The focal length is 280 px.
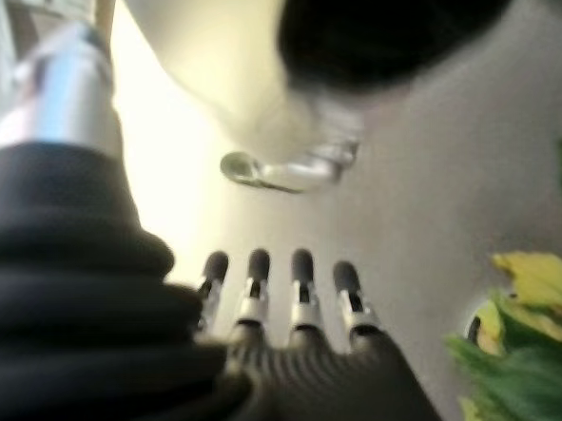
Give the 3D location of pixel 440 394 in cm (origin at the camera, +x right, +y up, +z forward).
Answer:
(39.1, -45.3, 69.6)

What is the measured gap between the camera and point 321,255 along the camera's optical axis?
63.6 cm

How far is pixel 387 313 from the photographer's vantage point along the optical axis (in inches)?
25.99

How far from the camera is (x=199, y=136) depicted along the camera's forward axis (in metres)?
0.589

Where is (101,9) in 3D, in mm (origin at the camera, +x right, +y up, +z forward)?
(-281, 315, 430)

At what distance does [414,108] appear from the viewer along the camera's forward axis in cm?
61.1

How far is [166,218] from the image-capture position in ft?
1.975

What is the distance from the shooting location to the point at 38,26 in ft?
1.149

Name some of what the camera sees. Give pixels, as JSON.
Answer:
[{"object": "leafy plant", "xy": [525, 369]}]

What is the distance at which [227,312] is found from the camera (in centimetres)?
64.1

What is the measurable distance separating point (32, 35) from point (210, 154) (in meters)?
0.321

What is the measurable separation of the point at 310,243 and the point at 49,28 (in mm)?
561

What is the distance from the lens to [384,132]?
0.615m
